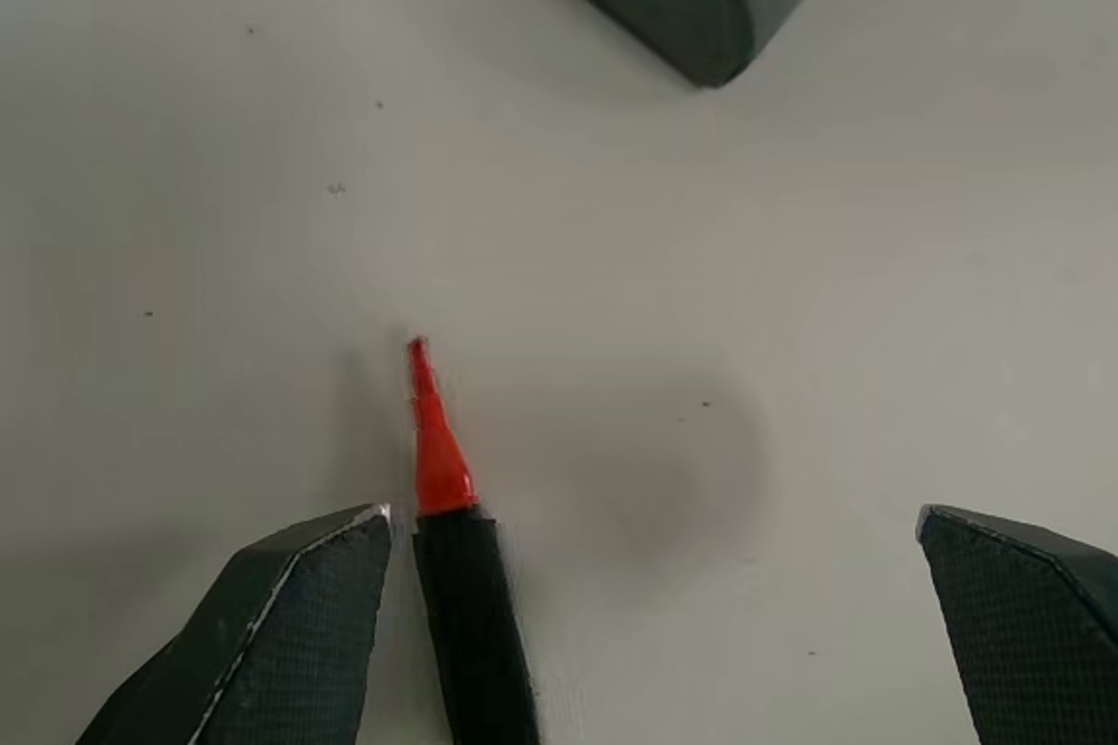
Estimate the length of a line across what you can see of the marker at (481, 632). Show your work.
Actual size ~ 1.3 cm
Opposite edges: (433, 643), (518, 625)
Apparent size = sqrt((518 - 433)**2 + (643 - 625)**2) = 87 px
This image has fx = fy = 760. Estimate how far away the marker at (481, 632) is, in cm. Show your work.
Distance = focal length * actual size / apparent size = 760 * 1.3 / 87 = 11.4 cm
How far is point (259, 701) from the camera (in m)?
0.064
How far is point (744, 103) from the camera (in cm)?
14.6
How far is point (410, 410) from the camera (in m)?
0.127
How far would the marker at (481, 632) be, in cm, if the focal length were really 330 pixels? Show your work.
Distance = focal length * actual size / apparent size = 330 * 1.3 / 87 = 4.9 cm
